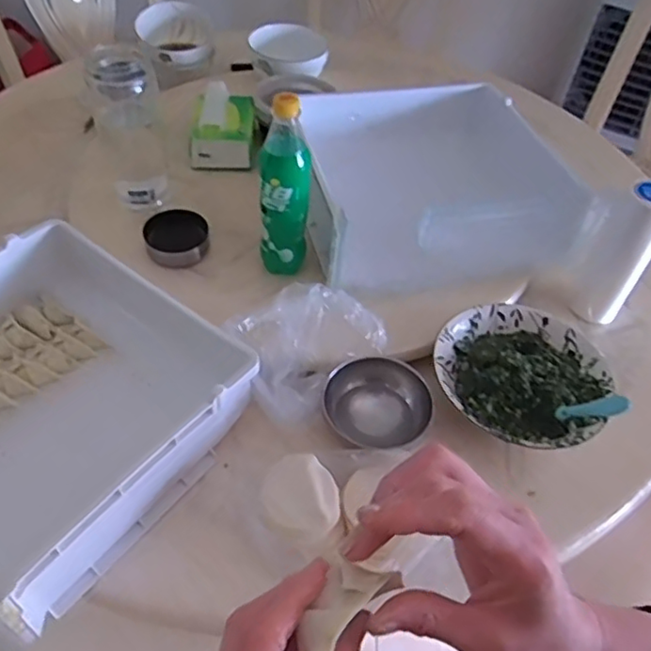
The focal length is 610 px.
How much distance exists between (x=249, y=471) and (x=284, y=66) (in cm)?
70.6

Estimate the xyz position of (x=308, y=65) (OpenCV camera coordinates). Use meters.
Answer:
(-0.030, -0.445, 1.048)

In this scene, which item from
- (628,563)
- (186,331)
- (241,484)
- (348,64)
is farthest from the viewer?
(348,64)

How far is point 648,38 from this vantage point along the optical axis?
1.35 m

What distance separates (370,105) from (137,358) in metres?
0.51

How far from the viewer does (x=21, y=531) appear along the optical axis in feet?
2.15

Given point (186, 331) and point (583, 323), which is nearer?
point (186, 331)

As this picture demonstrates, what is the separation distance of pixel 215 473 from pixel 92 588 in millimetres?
160

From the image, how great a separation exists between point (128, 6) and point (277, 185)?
3.347 ft

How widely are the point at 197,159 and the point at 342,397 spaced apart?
1.506 ft

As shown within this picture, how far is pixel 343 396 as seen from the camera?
689 millimetres

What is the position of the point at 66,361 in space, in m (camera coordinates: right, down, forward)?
(-0.304, 0.042, 0.718)

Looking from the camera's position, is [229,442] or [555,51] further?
[555,51]

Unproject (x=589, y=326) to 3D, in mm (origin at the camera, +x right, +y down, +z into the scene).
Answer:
(352, 2, 818)

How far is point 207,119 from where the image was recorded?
907 millimetres

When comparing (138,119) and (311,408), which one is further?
(138,119)

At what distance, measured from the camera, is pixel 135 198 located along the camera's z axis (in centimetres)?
86.6

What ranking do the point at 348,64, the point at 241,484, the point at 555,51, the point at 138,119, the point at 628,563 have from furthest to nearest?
the point at 555,51
the point at 348,64
the point at 628,563
the point at 138,119
the point at 241,484

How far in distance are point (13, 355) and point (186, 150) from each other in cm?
39.5

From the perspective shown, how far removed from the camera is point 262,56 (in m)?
1.04

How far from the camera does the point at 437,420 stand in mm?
703

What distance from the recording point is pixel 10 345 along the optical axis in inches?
28.53

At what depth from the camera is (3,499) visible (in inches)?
25.81
